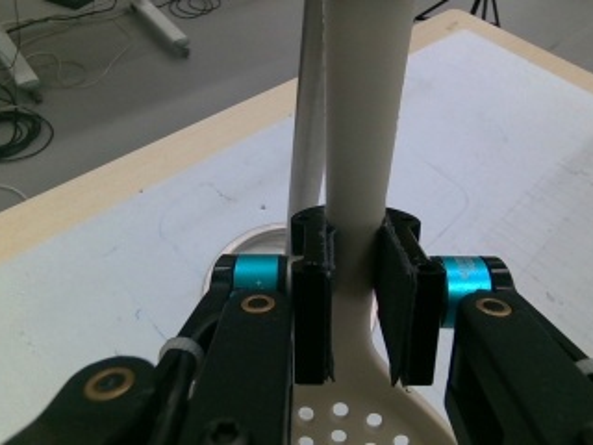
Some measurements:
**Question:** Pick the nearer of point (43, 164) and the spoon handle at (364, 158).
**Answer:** the spoon handle at (364, 158)

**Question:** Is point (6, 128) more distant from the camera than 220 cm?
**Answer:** no

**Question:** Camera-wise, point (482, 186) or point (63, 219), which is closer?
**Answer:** point (63, 219)

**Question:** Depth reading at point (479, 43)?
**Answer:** 63.8 cm

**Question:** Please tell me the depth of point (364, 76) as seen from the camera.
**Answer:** 8.0 cm

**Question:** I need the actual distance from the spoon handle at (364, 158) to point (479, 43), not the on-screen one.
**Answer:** 67.6 cm

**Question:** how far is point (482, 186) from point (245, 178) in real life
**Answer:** 26.2 cm

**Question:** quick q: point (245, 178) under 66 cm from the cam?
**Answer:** yes

